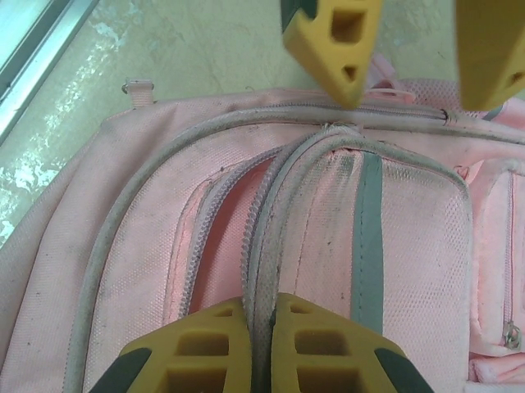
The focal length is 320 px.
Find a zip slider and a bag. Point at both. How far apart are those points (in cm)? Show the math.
Zip slider: pixel (511, 331), depth ≈ 18.3 cm
Bag: pixel (378, 212), depth ≈ 11.4 cm
Offset across the image ≈ 12.5 cm
Depth offset = 18.3 − 11.4 = 6.9 cm
Distance = √(offset across the image² + depth offset²) = √(12.5² + 6.9²) = 14.3 cm
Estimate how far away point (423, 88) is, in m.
0.18
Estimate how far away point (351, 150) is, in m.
0.11
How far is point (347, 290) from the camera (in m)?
0.11
